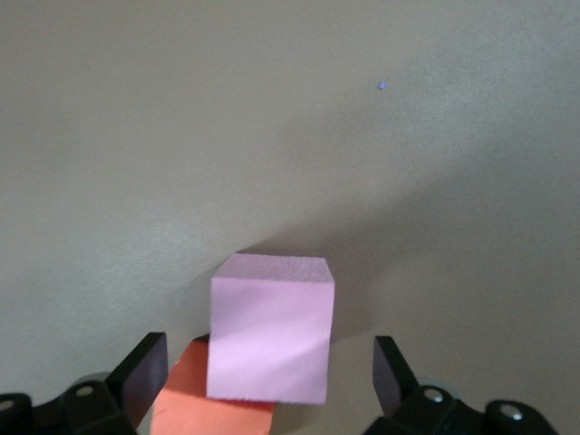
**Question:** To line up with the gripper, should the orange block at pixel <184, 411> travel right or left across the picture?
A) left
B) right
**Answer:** B

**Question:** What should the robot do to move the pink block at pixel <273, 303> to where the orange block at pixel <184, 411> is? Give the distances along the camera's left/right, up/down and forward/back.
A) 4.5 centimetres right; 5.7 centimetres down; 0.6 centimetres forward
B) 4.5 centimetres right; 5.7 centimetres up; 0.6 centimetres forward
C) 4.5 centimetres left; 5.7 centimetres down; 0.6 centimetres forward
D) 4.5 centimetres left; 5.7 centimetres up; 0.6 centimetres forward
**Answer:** C

